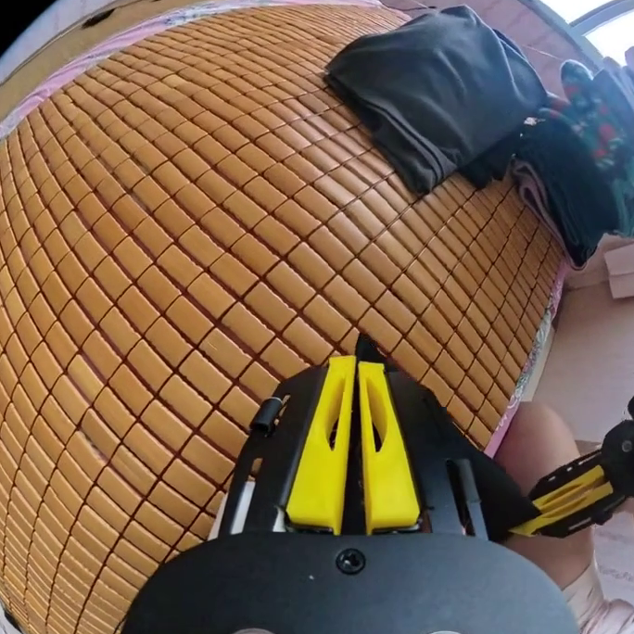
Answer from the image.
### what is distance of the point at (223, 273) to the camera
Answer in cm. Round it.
20 centimeters

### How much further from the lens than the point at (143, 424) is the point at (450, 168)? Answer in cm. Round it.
10 centimeters

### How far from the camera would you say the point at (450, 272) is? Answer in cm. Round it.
25 centimeters

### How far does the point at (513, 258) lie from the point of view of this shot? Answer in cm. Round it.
28 centimeters

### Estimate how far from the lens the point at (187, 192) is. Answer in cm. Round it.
21 centimeters

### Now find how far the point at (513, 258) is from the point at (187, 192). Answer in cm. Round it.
38 centimeters

